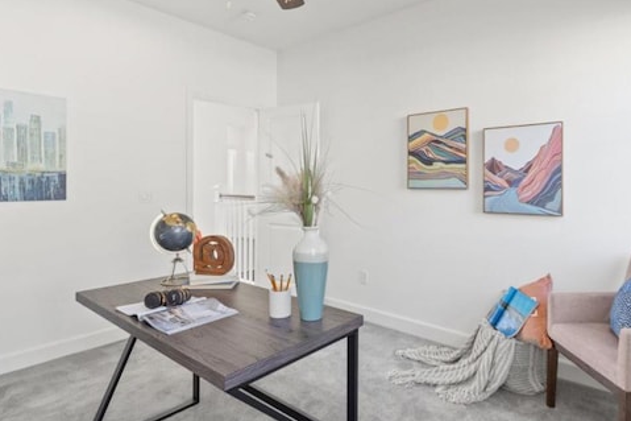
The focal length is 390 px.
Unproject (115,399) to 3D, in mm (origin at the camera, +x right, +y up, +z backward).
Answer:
(-1141, -1079, -2428)

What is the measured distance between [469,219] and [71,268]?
301cm

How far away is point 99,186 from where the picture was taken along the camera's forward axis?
126 inches

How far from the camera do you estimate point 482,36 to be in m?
2.73

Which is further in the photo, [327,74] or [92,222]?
[327,74]

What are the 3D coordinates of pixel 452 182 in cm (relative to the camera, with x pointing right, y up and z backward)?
(108, 22, -293)

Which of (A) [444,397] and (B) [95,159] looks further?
(B) [95,159]

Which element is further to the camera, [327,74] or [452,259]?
[327,74]

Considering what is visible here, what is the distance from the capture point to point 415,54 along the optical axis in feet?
10.3

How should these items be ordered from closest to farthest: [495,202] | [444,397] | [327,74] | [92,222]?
[444,397]
[495,202]
[92,222]
[327,74]

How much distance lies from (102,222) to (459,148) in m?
2.84

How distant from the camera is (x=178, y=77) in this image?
3.58m

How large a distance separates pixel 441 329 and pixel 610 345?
1.37m

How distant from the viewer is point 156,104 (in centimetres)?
346

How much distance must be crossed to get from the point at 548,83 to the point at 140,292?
9.01 feet

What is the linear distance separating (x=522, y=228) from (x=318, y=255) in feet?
5.81

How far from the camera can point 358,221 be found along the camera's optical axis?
3643mm

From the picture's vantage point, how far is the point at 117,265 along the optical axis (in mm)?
3322

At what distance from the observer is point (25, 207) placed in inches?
113

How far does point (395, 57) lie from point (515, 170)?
1.45 meters

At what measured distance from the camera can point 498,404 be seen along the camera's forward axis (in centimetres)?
220

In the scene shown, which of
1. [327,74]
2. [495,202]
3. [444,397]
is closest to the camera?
[444,397]

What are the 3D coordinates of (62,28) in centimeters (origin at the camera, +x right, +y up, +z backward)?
(-184, 134, -295)
